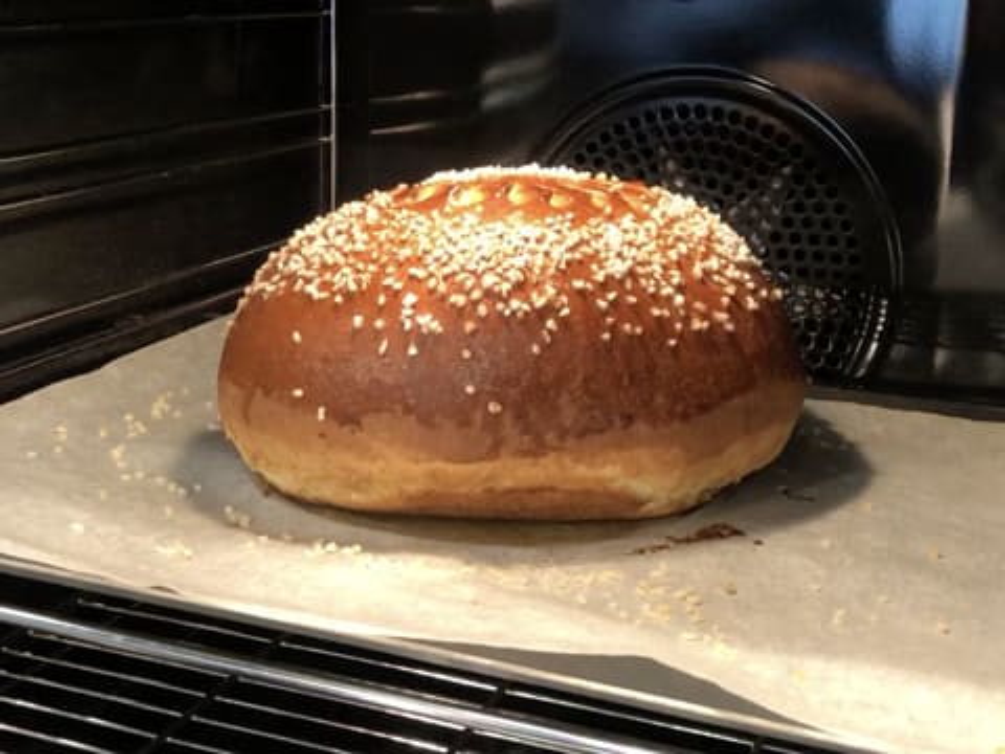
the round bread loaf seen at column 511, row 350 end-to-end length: 22.5 cm
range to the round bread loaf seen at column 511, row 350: 91.6 cm
